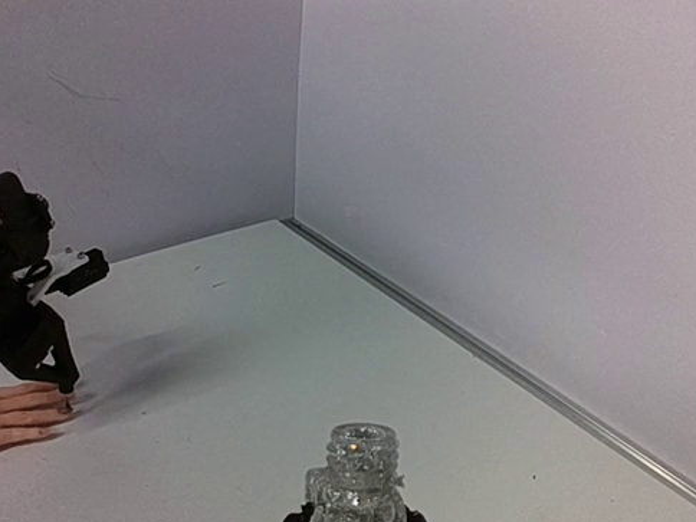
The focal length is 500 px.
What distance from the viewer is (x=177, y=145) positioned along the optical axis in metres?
0.75

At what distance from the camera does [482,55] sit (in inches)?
20.89

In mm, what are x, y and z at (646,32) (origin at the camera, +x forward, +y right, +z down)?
(374, 278, -217)

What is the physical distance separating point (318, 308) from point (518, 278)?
0.27 metres

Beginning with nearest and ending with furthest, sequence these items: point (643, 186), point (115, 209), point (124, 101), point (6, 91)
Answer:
point (643, 186)
point (6, 91)
point (124, 101)
point (115, 209)

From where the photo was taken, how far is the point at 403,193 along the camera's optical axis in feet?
2.29

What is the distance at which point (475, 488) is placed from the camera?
41.8cm

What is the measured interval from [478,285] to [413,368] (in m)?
0.15

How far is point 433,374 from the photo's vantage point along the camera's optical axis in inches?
22.04

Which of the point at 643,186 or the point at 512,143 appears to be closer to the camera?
the point at 643,186

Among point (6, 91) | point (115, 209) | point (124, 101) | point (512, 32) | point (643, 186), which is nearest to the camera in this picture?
point (643, 186)

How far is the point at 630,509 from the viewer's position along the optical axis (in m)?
0.39

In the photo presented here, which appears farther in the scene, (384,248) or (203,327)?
(384,248)

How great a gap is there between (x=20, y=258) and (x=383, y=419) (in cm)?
37.1

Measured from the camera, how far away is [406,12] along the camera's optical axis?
23.63 inches

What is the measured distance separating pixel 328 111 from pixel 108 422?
57.0cm

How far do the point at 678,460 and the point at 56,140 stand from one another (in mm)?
901

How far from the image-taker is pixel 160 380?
0.52 meters

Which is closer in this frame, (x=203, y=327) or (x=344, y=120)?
(x=203, y=327)

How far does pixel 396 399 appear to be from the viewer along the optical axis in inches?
20.49

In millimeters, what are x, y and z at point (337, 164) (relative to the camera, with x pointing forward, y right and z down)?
(804, -18, -158)

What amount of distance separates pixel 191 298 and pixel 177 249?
15.4cm

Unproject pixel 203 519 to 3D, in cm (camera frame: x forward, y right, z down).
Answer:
(37.0, -12.4, 21.9)
